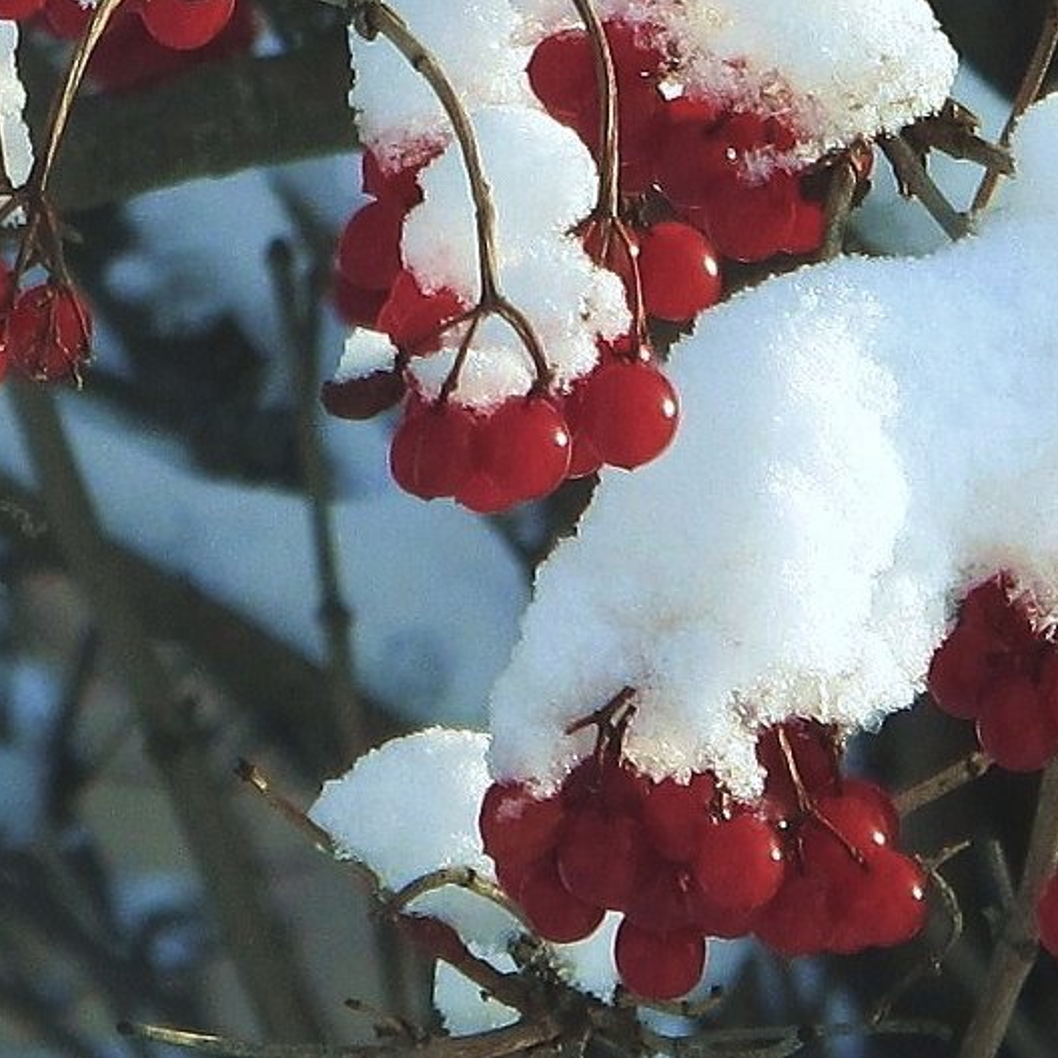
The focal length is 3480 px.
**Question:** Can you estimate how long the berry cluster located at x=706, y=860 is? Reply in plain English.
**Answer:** 1.5 in, roughly.

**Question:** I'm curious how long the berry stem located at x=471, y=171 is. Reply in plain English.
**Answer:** It comes to about 1.4 in.

